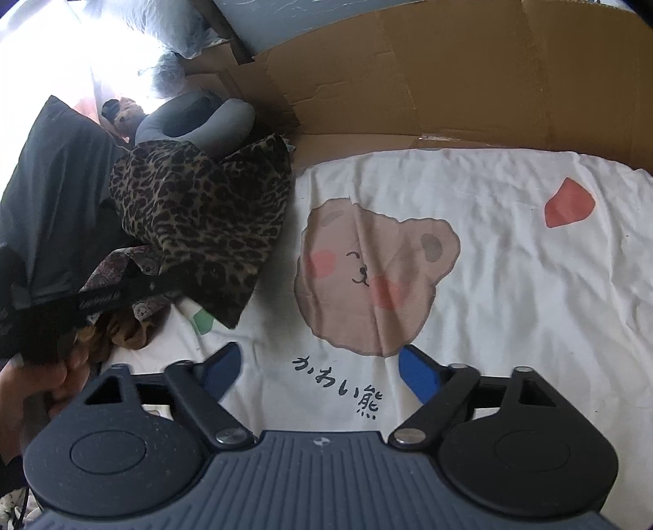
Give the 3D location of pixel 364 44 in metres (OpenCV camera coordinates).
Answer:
(0.063, -0.362, 0.365)

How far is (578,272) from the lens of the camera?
0.20 metres

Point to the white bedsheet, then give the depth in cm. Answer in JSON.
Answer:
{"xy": [510, 285], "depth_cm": 22.7}

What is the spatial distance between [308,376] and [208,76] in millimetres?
694

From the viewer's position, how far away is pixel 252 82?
58.0 centimetres

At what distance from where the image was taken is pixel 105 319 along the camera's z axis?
413 mm

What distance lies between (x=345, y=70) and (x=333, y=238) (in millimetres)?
328

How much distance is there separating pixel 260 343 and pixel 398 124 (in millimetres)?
423

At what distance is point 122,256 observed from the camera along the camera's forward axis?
1.184 feet

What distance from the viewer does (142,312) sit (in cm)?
40.0

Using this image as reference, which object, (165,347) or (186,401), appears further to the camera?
(165,347)

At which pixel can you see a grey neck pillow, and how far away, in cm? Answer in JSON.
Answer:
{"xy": [204, 118], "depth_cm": 58.3}

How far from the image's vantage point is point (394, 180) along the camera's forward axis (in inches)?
14.59

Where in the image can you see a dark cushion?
(53, 184)

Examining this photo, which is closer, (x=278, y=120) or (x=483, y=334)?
(x=483, y=334)

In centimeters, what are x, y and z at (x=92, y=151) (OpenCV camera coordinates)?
(-50.6, -27.5, 47.4)

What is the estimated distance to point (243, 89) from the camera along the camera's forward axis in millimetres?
595

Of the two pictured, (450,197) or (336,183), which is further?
(336,183)

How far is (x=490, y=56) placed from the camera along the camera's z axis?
242 millimetres

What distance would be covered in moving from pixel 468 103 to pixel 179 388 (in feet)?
1.46
